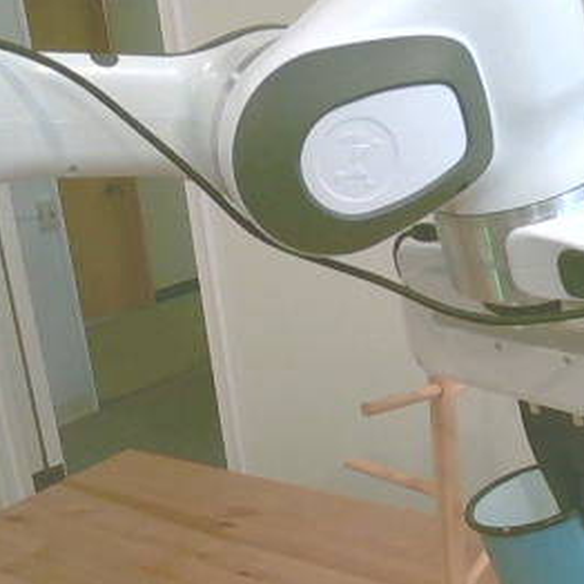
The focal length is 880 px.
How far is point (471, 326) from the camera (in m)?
0.484
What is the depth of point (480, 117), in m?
0.358
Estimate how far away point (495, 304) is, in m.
0.438
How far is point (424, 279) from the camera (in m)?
0.493
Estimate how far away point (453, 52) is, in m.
0.348
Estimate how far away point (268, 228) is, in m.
0.371
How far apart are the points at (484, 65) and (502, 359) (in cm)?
17.1
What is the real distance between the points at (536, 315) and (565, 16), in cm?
13.6
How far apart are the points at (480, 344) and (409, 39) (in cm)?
19.1
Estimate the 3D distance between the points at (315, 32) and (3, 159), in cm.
16.6
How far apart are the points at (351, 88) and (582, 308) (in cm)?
15.0
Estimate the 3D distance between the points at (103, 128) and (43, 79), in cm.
3.7
